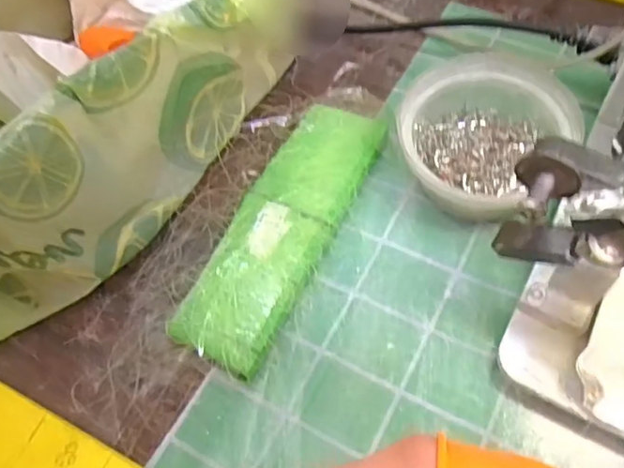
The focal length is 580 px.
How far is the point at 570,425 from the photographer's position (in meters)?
0.291

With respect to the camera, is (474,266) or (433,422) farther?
(474,266)

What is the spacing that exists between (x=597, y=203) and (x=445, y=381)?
13.9 cm

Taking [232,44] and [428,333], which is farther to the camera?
[232,44]

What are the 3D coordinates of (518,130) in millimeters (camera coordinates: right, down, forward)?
(122, -61, 340)

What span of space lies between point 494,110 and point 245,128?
0.542 feet

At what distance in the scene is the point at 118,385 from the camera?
327 mm

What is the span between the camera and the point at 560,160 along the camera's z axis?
0.207m

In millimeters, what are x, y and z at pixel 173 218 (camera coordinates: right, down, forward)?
(-86, -10, 363)

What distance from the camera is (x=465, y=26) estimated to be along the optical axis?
1.412 ft

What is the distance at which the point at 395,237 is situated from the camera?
352 mm

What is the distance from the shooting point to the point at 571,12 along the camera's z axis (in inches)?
17.07

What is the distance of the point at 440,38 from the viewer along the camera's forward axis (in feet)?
1.400

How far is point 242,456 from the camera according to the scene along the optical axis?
0.301 m

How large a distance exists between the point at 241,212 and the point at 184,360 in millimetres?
93

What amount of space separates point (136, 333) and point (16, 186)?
0.357 feet

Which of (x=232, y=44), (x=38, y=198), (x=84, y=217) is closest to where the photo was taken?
(x=38, y=198)

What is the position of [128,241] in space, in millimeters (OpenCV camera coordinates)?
(-106, 4, 341)

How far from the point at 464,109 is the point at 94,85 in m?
0.217

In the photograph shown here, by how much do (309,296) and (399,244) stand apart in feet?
0.206

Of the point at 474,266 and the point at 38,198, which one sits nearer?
the point at 38,198

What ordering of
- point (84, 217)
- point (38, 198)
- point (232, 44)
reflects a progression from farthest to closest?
point (232, 44) → point (84, 217) → point (38, 198)

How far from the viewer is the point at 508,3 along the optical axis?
436 millimetres
